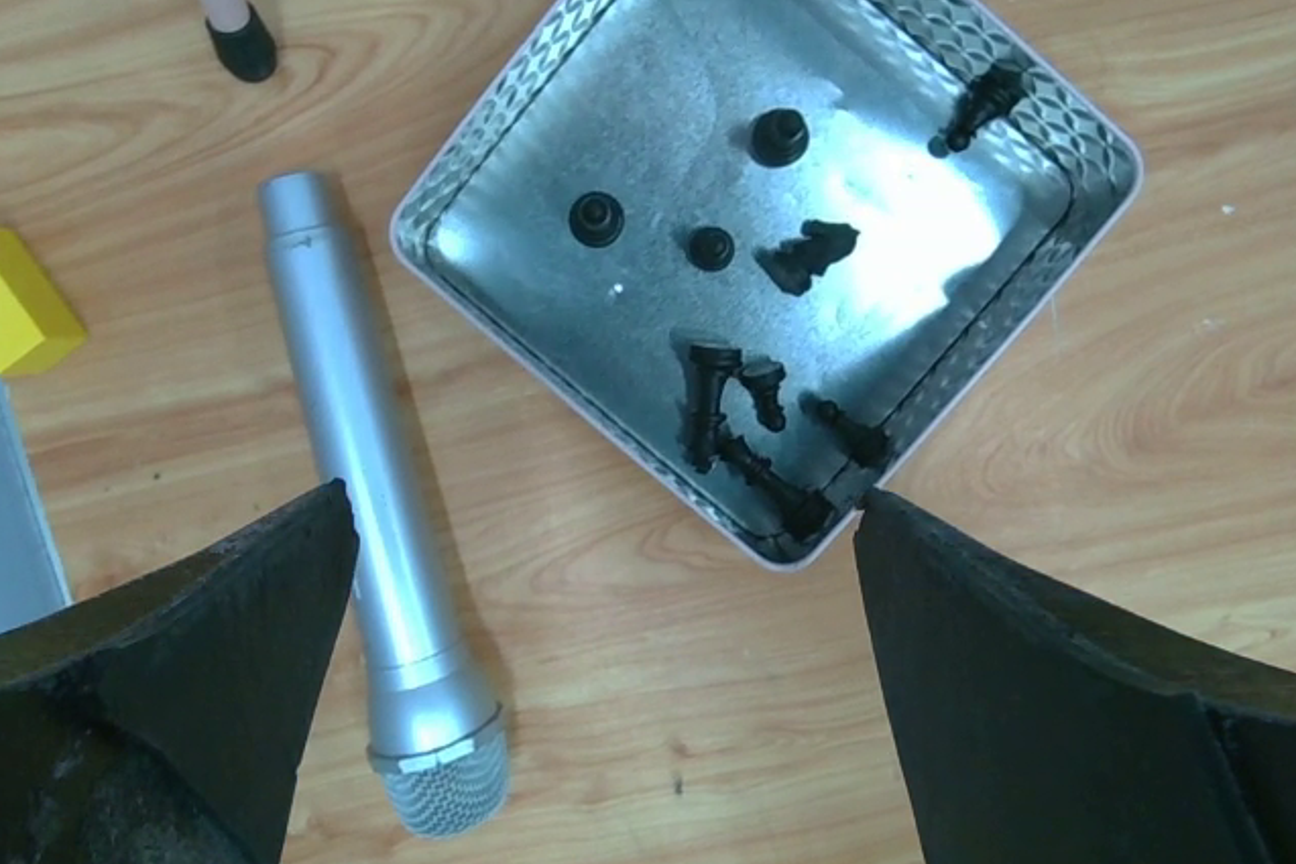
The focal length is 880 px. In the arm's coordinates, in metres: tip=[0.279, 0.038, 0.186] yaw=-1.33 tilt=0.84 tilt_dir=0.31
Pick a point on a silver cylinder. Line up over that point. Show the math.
Silver cylinder: at (436, 734)
Where the gripper would land: (643, 425)
Error right in the picture ≈ -0.065 m
Error up in the picture ≈ -0.102 m
Picture right, in the arm's axes = (cos(yaw), sin(yaw)) = (cos(-1.33), sin(-1.33)) = (0.238, -0.971)
Picture up, in the arm's axes = (-sin(yaw), cos(yaw)) = (0.971, 0.238)
Move = error right × picture right + error up × picture up = -0.065 × (0.238, -0.971) + (-0.102) × (0.971, 0.238) = (-0.115, 0.039) m
New position = tip + move = (0.279, 0.038) + (-0.115, 0.039) = (0.164, 0.077) m
Distance to move = √((-0.115)² + 0.039²) = 0.121 m
Lined up already (within 0.02 m)? 0.121 ≥ 0.02, so no
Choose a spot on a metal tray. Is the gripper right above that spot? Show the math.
Metal tray: at (743, 9)
Where the gripper would land: (643, 425)
Error right in the picture ≈ 0.034 m
Error up in the picture ≈ 0.147 m
Picture right, in the arm's axes = (cos(yaw), sin(yaw)) = (cos(-1.33), sin(-1.33)) = (0.238, -0.971)
Picture up, in the arm's axes = (-sin(yaw), cos(yaw)) = (0.971, 0.238)
Move = error right × picture right + error up × picture up = 0.034 × (0.238, -0.971) + 0.147 × (0.971, 0.238) = (0.151, 0.002) m
New position = tip + move = (0.279, 0.038) + (0.151, 0.002) = (0.430, 0.040) m
Distance to move = √(0.151² + 0.002²) = 0.151 m
Lined up (within 0.02 m)? 0.151 ≥ 0.02, so no
